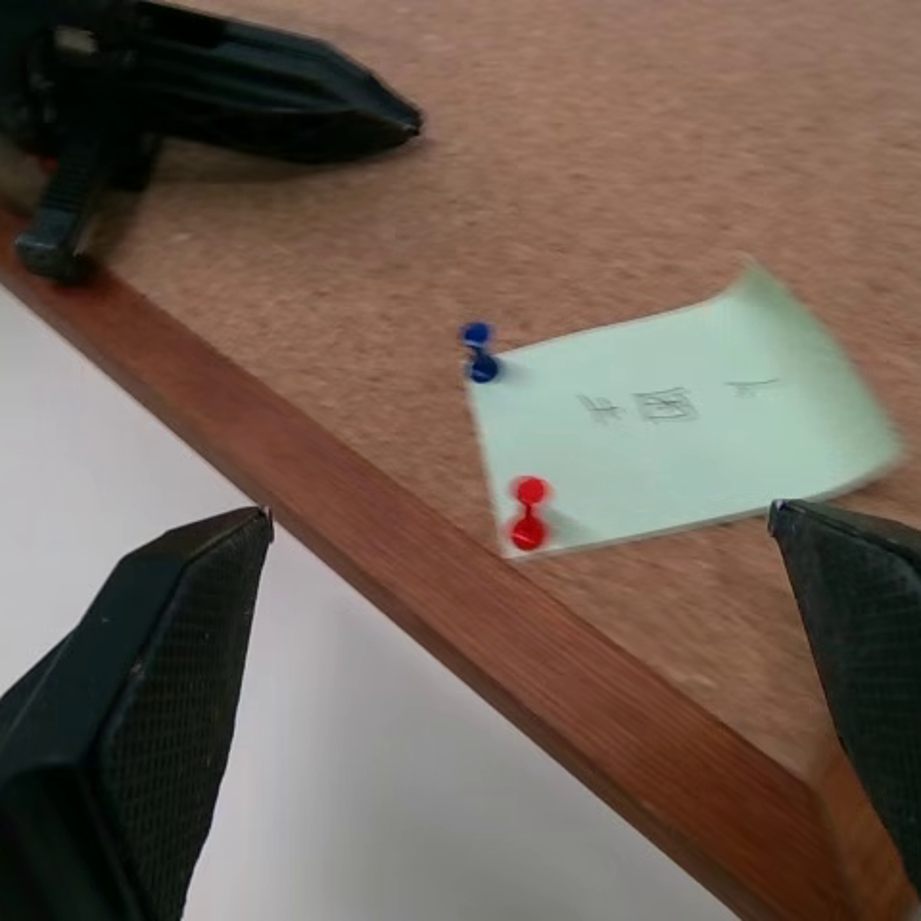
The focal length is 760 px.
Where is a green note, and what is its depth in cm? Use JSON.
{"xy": [687, 432], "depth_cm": 14.9}
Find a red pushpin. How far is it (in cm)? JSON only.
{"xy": [526, 515], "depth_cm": 13.8}
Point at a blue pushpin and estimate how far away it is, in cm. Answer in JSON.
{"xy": [480, 350], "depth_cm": 15.8}
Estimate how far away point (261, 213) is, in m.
0.204
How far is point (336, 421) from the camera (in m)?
0.160
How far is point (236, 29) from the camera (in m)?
0.198
